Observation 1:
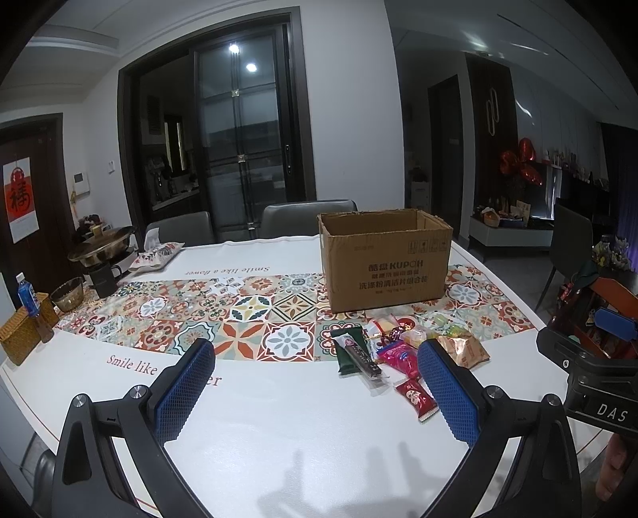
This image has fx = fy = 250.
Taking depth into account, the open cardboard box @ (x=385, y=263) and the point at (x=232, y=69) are 176.3 cm apart.
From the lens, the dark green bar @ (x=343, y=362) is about 32.6 cm away.
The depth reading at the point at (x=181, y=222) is 95.8 cm.
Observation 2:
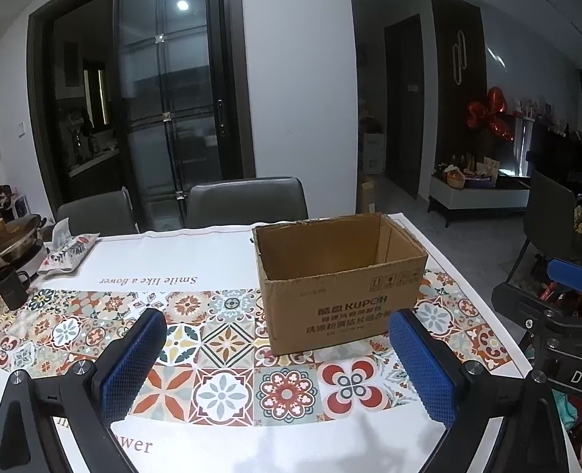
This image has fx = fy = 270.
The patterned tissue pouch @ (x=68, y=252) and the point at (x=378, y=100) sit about 380.2 cm from each other.
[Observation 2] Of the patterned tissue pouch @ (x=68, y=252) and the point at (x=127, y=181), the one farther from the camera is the point at (x=127, y=181).
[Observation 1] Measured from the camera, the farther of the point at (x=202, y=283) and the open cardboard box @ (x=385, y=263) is the point at (x=202, y=283).
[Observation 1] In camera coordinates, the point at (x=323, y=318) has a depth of 43.8 cm.
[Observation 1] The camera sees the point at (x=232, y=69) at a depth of 121.2 cm.
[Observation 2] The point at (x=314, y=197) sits 158.1 cm from the camera.
